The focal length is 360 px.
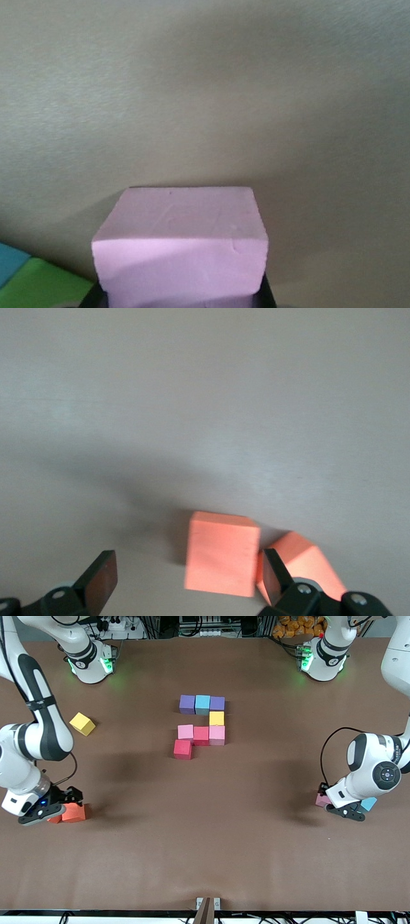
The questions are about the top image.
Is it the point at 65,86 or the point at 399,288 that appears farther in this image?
the point at 399,288

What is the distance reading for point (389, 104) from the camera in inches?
6.85

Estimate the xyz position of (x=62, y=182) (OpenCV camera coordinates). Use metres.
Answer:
(-0.073, 0.014, 0.182)

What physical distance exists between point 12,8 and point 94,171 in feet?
0.277

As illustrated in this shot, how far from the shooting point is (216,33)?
0.167 m

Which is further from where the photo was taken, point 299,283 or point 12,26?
point 299,283

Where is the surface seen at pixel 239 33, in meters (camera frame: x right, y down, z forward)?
(0.016, -0.056, 0.167)

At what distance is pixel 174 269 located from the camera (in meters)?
0.127

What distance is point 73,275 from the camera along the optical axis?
19.1cm

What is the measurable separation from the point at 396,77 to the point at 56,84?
16.4 cm

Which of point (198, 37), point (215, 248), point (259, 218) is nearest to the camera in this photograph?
point (215, 248)

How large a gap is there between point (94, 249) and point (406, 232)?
0.527ft

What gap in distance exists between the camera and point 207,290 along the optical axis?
0.128 metres

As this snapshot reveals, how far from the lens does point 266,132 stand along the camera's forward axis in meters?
0.177

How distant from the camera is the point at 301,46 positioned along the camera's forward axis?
168 mm

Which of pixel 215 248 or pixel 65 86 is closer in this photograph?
pixel 215 248

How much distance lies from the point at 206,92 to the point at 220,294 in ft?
0.302

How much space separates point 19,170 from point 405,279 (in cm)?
21.6

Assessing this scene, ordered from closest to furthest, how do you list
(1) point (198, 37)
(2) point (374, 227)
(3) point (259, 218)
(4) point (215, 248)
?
1. (4) point (215, 248)
2. (3) point (259, 218)
3. (1) point (198, 37)
4. (2) point (374, 227)

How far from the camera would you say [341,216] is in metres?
0.186

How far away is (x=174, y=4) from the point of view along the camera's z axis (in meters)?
0.164

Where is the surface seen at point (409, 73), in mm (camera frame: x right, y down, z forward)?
(99, -39, 171)
